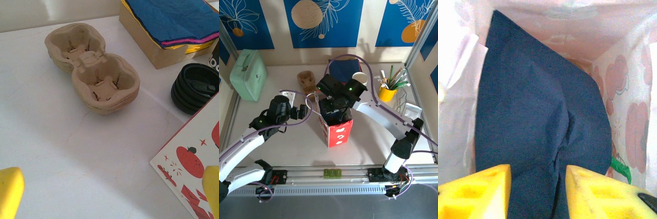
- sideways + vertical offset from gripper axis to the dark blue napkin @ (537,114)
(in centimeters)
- 0.1 cm to the left, then 0.4 cm up
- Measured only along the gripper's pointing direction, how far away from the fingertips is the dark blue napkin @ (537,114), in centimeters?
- 5.7 cm
